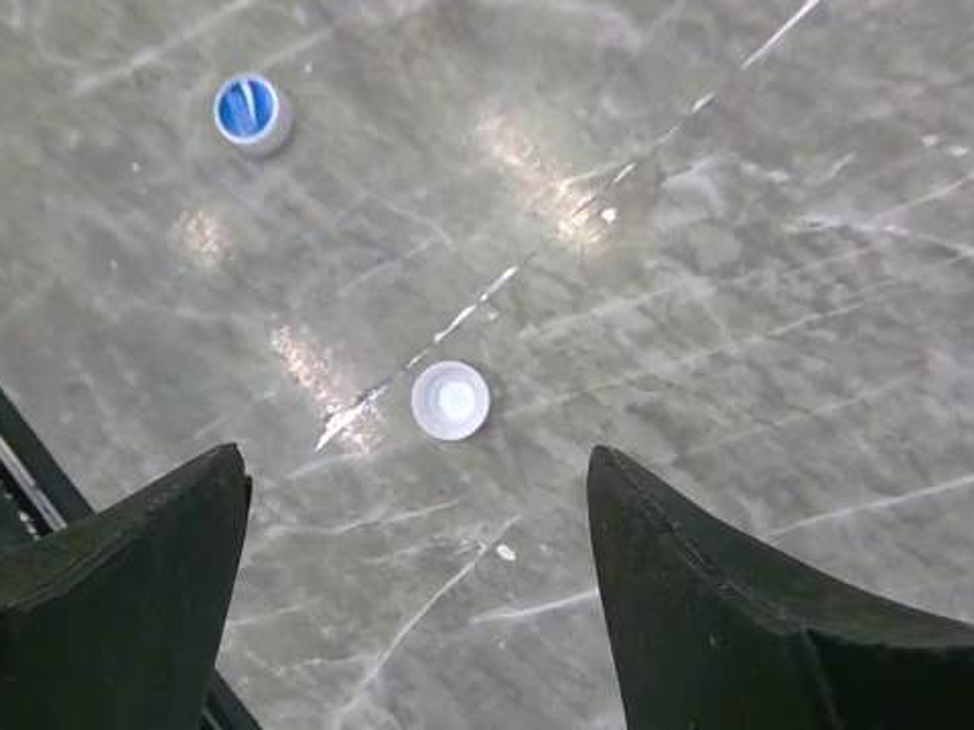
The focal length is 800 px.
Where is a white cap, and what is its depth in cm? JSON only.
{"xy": [451, 400], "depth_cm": 31.9}
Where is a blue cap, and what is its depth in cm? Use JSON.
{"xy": [250, 112], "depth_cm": 33.1}
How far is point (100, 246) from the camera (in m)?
0.360
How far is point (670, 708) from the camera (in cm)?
9.3
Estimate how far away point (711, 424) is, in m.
0.312
